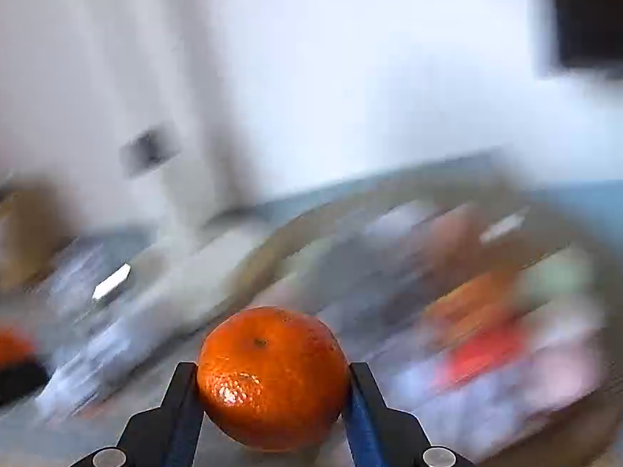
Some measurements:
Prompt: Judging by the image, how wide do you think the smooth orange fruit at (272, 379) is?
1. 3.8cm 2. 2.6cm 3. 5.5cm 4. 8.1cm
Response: 1. 3.8cm

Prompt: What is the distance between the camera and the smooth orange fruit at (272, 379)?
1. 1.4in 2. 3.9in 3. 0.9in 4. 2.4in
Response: 2. 3.9in

